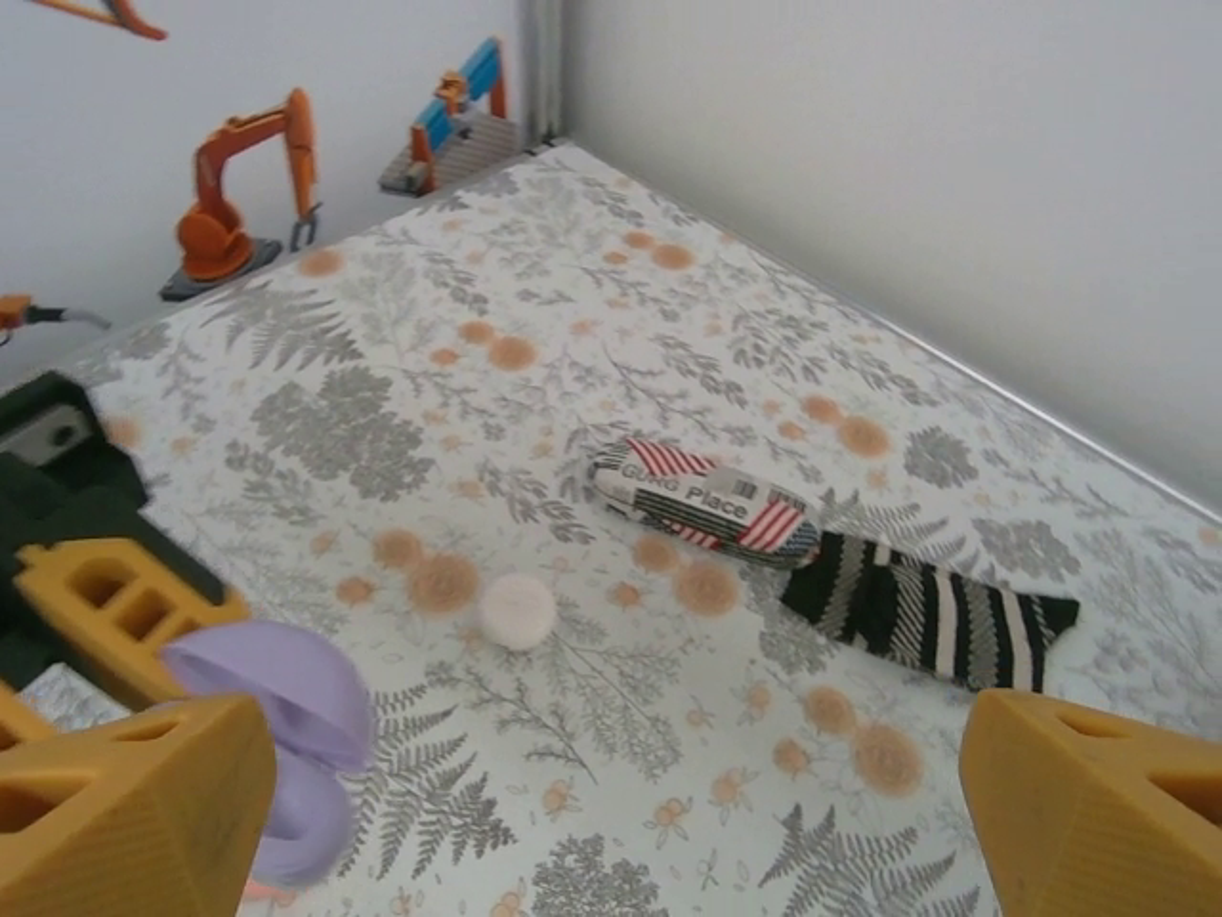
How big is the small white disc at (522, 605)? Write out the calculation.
Actual size ≈ 4.6 cm
Edges: (489, 639), (543, 584)
Size in pixels = √((543 − 489)² + (639 − 584)²) = 77 px
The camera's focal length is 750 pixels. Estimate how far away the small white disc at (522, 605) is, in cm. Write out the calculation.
Distance = focal length × actual size / size in pixels = 750 × 4.6 / 77 = 44.8 cm
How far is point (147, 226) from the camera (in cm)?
66.0
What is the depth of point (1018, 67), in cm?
55.0
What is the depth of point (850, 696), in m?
0.46
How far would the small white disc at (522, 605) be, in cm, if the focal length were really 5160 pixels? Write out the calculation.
Distance = focal length × actual size / size in pixels = 5160 × 4.6 / 77 = 308.3 cm
